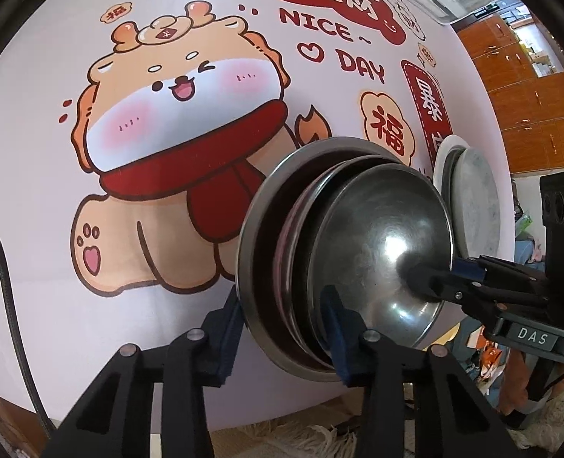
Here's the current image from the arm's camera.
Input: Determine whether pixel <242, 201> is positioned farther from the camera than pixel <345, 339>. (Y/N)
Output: Y.
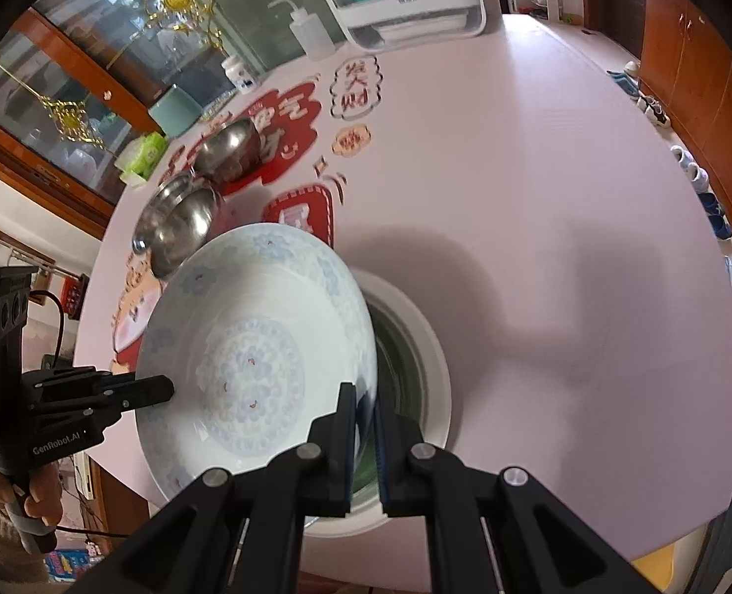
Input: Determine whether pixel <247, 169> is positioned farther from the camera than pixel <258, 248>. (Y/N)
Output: Y.
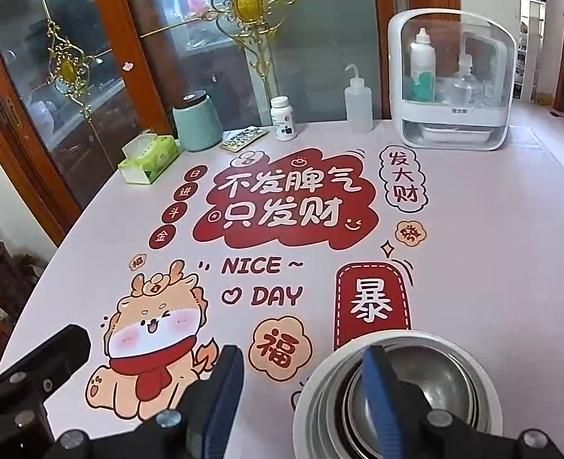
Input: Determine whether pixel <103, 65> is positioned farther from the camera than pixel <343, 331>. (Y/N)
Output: Y.
